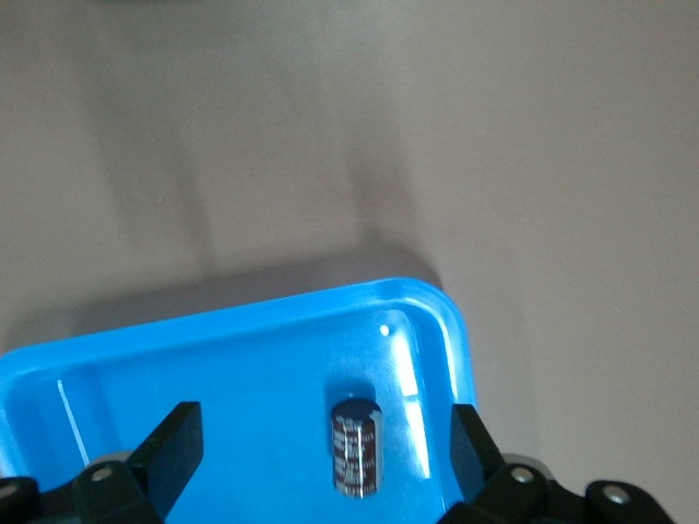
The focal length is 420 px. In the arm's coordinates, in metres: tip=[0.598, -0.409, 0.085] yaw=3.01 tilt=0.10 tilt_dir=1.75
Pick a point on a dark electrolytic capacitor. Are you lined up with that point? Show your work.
Dark electrolytic capacitor: pixel (357, 447)
Going straight down, the gripper lands at: (330, 344)
Gap right in the image ≈ 0.015 m
Gap up in the image ≈ -0.050 m
Image right, in the arm's axes = (cos(yaw), sin(yaw)) = (cos(3.01), sin(3.01)) = (-0.991, 0.131)
Image up, in the arm's axes = (-sin(yaw), cos(yaw)) = (-0.131, -0.991)
Move = gap right × image right + gap up × image up = 0.015 × (-0.991, 0.131) + (-0.050) × (-0.131, -0.991) = (-0.008, 0.052) m
Target = tip + move = (0.598, -0.409) + (-0.008, 0.052) = (0.590, -0.357) m
Length of the move = √((-0.008)² + 0.052²) = 0.053 m
Lined up (within 0.02 m)? 0.053 ≥ 0.02, so no
